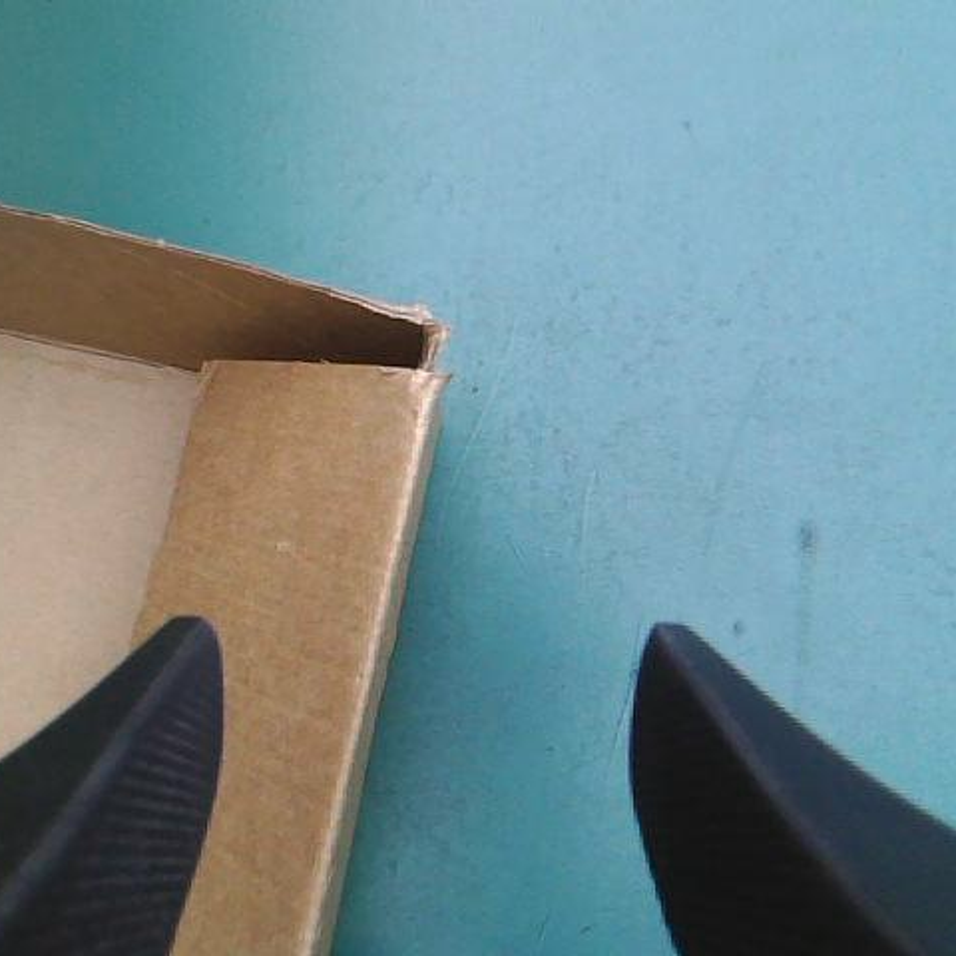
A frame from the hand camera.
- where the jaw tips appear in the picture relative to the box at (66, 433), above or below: Below.
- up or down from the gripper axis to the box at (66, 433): Down.
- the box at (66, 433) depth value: 34.0 centimeters.
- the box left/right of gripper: Left.
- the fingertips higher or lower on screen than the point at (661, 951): Higher.
